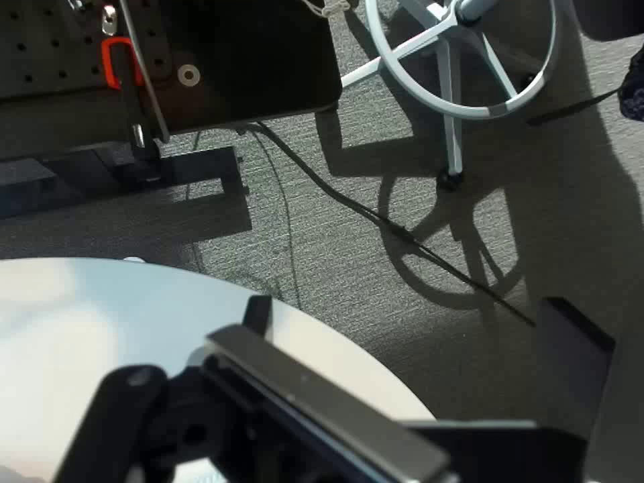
Could you check which is nearer to the camera, the white table @ 150,322 or the spot at 635,136? -> white table @ 150,322
Could you check which is nearer to the camera, the spot at 9,194 or the spot at 296,111? -> spot at 296,111
depth of the spot at 566,245
Measure in meters. Number only. -> 1.47
How far away from the viewer does the spot at 447,198 sit? Measure in meters. Number only. -> 1.39
From where this photo was taken, how far away is the spot at 484,54? Measure in meters. Number only. -> 1.29
does the spot at 398,37 sit further than 0.72 m away from the lens -> Yes
Distance between the spot at 296,111 and the white table @ 150,322 please
Measure in meters. Number only. -> 0.25
Please determine how far apart the spot at 635,136 and the spot at 398,37 are. Measure in meters. Number only. -> 0.81
